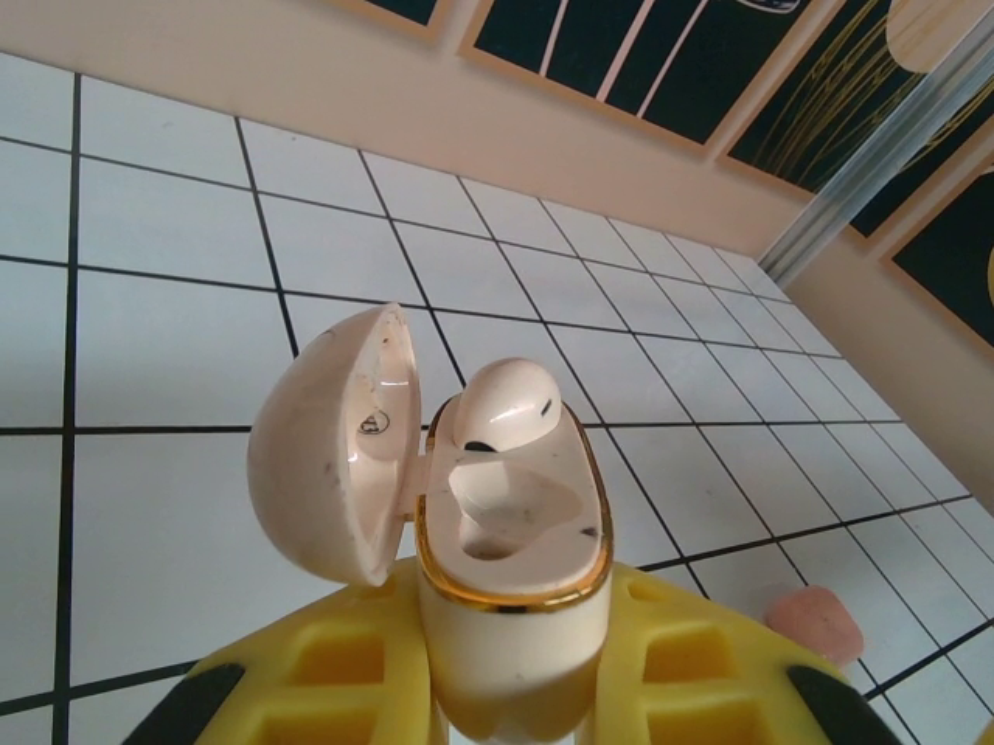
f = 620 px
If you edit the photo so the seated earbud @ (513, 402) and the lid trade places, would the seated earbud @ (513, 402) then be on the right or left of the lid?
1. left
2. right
1
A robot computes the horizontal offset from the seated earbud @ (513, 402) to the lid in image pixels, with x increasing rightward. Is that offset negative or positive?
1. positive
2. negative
2
